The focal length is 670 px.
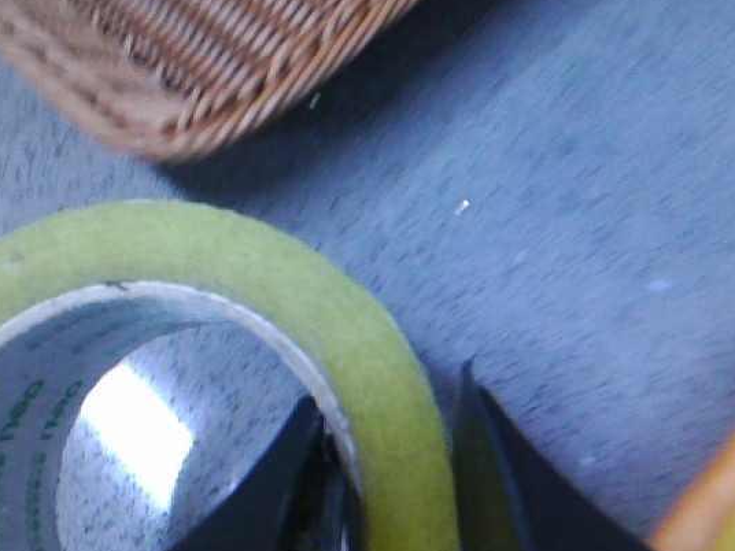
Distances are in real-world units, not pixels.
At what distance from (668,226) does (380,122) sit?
121 millimetres

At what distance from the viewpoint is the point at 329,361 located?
0.339ft

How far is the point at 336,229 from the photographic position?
261mm

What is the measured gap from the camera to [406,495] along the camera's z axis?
0.101 meters

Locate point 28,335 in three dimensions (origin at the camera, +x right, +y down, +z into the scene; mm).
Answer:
(-52, 9, 105)

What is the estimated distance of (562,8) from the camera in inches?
11.71

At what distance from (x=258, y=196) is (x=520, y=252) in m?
0.104

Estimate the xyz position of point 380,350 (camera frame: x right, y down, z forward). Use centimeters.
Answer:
(0.2, 1.2, 10.6)

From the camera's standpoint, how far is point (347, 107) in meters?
0.280

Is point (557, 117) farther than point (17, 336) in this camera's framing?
Yes

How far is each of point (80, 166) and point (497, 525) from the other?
9.53 inches

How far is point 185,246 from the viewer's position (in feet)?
0.348

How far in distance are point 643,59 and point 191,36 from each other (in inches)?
7.53

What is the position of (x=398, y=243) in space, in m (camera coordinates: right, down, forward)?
(0.012, -0.012, 0.259)

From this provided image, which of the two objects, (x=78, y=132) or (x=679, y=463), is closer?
(x=679, y=463)

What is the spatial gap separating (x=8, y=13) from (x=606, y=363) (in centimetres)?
23.3

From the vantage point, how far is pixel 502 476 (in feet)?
0.278

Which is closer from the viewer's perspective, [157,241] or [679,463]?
[157,241]

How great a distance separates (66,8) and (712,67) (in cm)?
26.9

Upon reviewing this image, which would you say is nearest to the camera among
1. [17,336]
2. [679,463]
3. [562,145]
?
[17,336]

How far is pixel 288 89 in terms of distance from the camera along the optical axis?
20.9 centimetres

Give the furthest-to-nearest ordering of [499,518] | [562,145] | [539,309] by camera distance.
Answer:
[562,145] > [539,309] > [499,518]

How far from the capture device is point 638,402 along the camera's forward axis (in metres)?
0.234
